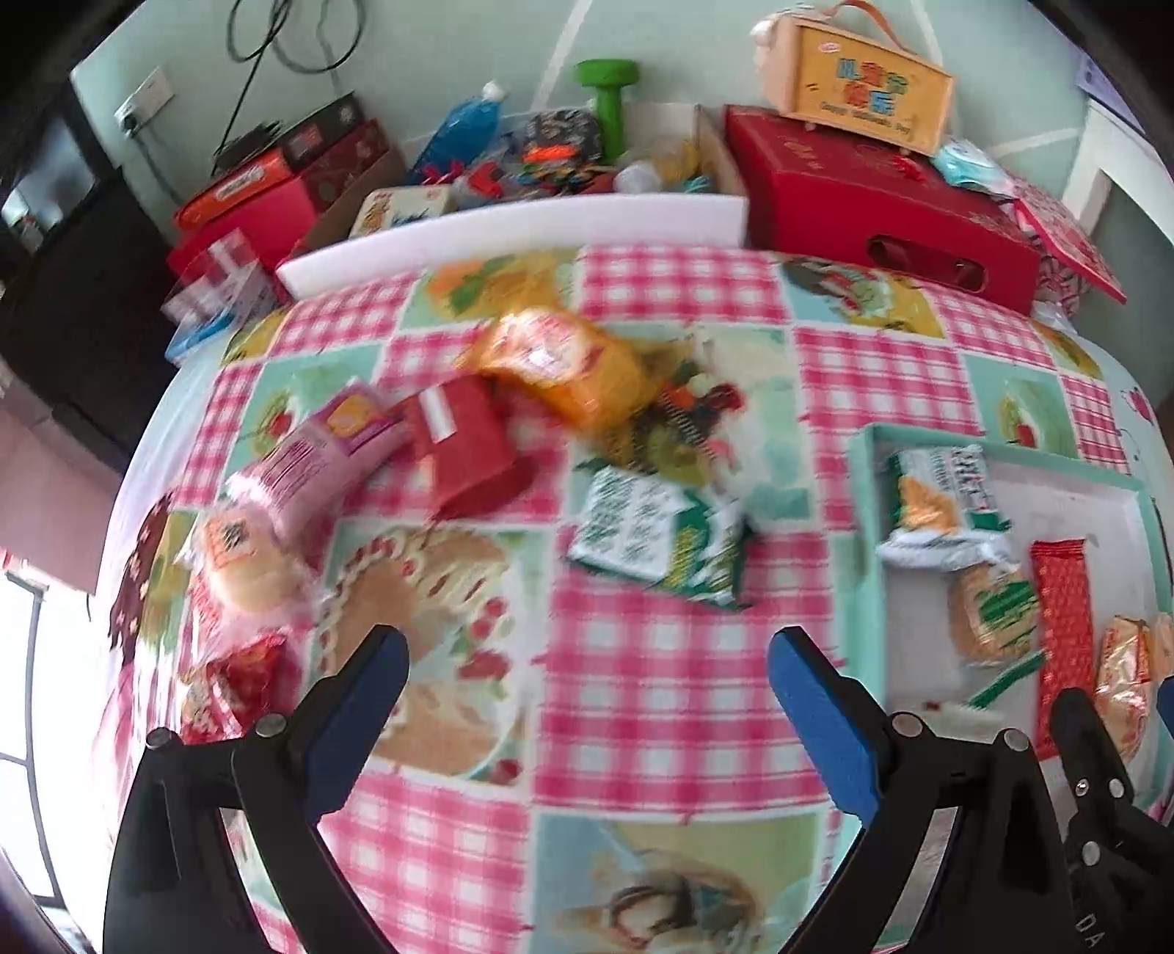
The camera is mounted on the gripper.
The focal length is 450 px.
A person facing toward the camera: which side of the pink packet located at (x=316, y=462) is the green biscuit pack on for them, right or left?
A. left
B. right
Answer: A
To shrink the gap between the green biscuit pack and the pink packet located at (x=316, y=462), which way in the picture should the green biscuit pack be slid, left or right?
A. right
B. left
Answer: B
